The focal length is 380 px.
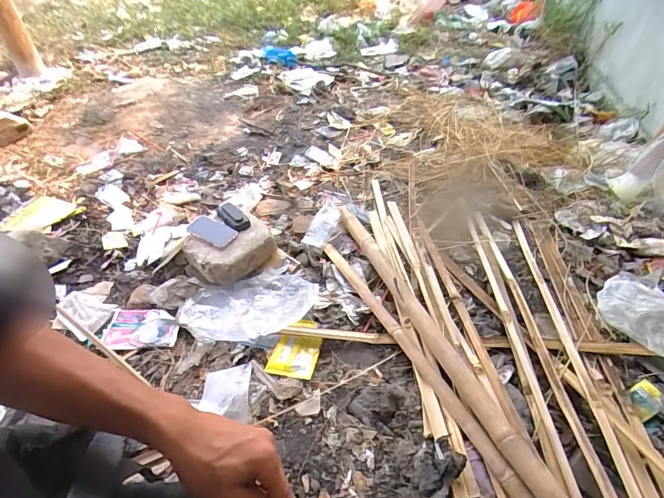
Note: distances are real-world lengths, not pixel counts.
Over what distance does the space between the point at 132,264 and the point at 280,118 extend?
0.82 m

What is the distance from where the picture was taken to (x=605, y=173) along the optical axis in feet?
4.22

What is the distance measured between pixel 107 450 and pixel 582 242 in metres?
1.18

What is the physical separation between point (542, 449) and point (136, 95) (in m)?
1.78

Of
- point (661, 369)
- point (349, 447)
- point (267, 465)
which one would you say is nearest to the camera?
point (267, 465)

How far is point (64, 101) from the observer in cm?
153.7

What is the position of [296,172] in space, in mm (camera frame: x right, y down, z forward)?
(-121, -260, 1311)

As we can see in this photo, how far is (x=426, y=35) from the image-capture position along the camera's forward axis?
2.14m

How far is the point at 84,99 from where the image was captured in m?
1.57

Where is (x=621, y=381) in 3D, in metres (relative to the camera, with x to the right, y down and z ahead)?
(0.589, 0.269, 0.782)

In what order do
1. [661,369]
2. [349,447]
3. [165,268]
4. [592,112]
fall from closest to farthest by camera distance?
[349,447] → [661,369] → [165,268] → [592,112]

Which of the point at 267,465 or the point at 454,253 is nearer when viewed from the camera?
the point at 267,465

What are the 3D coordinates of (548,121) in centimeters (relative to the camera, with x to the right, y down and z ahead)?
(82.0, -48.4, 145.4)

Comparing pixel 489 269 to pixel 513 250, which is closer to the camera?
pixel 489 269

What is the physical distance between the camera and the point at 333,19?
2.14m

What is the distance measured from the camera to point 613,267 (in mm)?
1015

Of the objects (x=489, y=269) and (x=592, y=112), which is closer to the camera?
(x=489, y=269)

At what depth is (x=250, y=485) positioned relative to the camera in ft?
1.22

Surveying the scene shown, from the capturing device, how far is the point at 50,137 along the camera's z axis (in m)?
1.41

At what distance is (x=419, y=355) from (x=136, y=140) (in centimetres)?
127.8

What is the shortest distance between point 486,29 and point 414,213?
5.435ft

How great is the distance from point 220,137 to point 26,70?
916 mm

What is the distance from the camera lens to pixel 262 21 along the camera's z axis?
6.783ft
